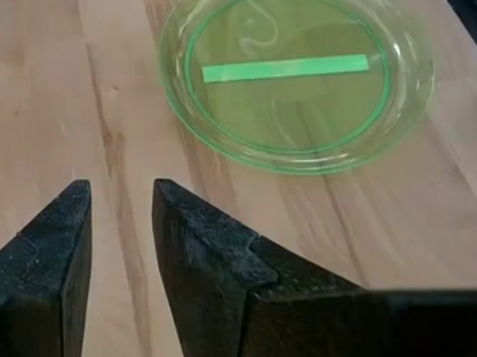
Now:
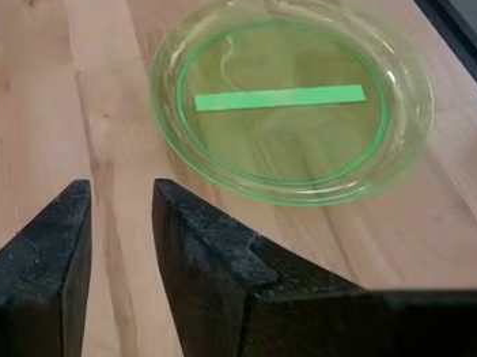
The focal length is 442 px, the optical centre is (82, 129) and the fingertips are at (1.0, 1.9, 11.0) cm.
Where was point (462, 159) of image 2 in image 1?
[459, 127]
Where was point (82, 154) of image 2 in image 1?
[94, 126]
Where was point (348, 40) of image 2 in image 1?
[355, 9]
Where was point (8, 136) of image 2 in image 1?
[23, 109]
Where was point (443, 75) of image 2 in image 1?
[448, 43]
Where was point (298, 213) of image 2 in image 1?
[299, 181]
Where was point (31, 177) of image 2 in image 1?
[47, 147]
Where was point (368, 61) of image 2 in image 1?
[374, 31]
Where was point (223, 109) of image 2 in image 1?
[230, 80]
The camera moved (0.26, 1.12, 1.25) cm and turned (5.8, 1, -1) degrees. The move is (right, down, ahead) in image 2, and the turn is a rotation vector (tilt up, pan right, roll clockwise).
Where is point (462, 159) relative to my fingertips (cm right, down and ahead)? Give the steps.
Same point in image 1: (459, 127)
Lens distortion: small
Without the rotation = (459, 127) rotated by (-5.8, -1, 1) degrees = (447, 178)
Parallax in y = 178 - 159 = 19 px
Pixels from centre = 178 - 129 = 49 px
Depth = (focal length * move down - pixels from centre * move ahead) / parallax = (442 * 1.12 - 49 * 1.25) / 19 = (495.04 - 61.25) / 19 = 433.79 / 19 = 22.8 cm
Right of the camera ~ 19.9 cm
Down from the camera ~ 1.6 cm
From the fingertips = (right, down, depth) - fingertips = (19.9, 1.6, 22.8) - (1.0, 1.9, 11.0) = (18.9, -0.3, 11.8) cm
Between the fingers? no
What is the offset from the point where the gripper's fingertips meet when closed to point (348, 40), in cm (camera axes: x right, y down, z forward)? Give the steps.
Same point in image 1: (355, 9)
Lens distortion: small
Without the rotation = (355, 9) rotated by (-5.8, -1, 1) degrees = (340, 61)
Parallax in y = 61 - 40 = 21 px
Pixels from centre = 61 - 129 = -68 px
Depth = (focal length * move down - pixels from centre * move ahead) / parallax = (442 * 1.12 - (-68) * 1.25) / 21 = (495.04 - (-85)) / 21 = 580.04 / 21 = 27.6 cm
Right of the camera ~ 16.8 cm
Down from the camera ~ -5.7 cm
From the fingertips = (right, down, depth) - fingertips = (16.8, -5.7, 27.6) - (1.0, 1.9, 11.0) = (15.8, -7.6, 16.6) cm
Between the fingers? no
